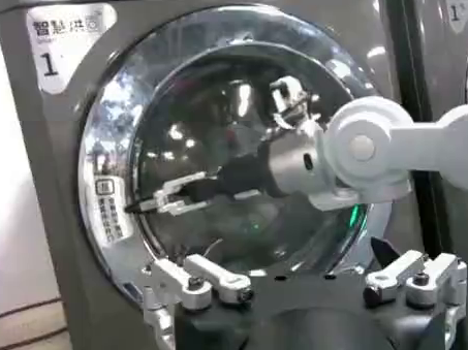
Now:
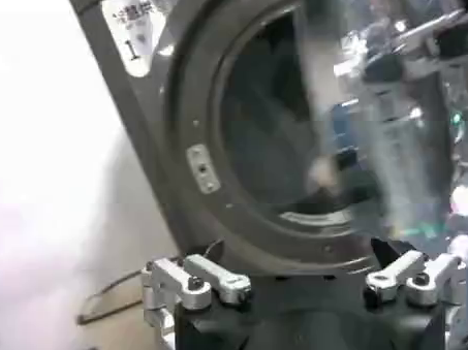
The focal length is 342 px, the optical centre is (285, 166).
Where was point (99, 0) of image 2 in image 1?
[26, 6]
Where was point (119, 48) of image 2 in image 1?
[35, 59]
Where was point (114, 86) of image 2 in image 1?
[20, 98]
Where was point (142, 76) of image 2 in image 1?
[56, 94]
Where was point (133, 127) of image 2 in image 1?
[33, 146]
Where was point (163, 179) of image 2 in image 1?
[56, 208]
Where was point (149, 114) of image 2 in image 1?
[55, 134]
